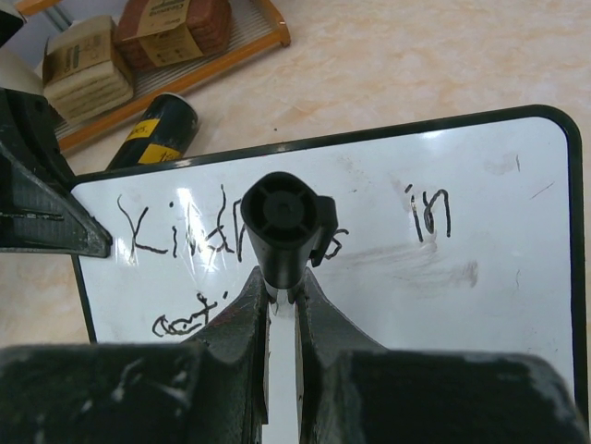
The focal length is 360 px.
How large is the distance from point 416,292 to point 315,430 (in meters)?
0.146

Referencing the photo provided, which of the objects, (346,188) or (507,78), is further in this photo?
(507,78)

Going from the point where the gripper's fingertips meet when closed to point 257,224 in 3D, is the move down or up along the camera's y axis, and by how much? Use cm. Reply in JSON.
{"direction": "up", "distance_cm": 2.0}

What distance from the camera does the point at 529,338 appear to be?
0.598 feet

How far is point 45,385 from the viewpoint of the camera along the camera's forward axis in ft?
0.104

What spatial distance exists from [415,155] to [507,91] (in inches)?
10.19

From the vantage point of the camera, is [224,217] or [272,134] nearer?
[224,217]

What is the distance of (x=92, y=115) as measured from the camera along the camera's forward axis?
49.6cm

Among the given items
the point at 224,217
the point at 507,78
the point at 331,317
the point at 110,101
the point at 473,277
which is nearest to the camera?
the point at 331,317

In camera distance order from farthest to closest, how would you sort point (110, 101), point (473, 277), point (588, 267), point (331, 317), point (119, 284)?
point (110, 101), point (588, 267), point (119, 284), point (473, 277), point (331, 317)

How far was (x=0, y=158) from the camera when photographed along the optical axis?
0.214 m

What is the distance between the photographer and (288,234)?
73 millimetres

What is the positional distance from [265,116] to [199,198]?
253mm

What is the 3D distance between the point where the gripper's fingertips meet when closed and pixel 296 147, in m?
0.079

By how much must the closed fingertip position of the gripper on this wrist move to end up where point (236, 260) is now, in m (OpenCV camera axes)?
(-0.031, 0.001, 0.066)

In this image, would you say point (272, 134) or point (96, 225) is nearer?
point (96, 225)

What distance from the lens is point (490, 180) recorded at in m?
0.177

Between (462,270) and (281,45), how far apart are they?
1.412 ft

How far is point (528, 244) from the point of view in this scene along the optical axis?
17.7 cm

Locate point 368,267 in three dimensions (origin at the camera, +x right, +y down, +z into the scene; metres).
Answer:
(0.040, 0.023, 0.197)

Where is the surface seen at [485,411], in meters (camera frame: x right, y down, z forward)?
(0.016, 0.016, 0.031)

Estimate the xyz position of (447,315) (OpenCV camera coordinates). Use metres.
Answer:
(0.080, 0.048, 0.190)

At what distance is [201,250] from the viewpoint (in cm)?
22.0

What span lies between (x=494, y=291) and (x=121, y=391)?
0.193 m

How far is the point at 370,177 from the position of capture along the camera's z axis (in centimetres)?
19.0

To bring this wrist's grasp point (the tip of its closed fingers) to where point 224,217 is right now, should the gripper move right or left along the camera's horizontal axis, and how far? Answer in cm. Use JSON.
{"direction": "left", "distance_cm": 3.8}

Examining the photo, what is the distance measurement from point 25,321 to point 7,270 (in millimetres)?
84
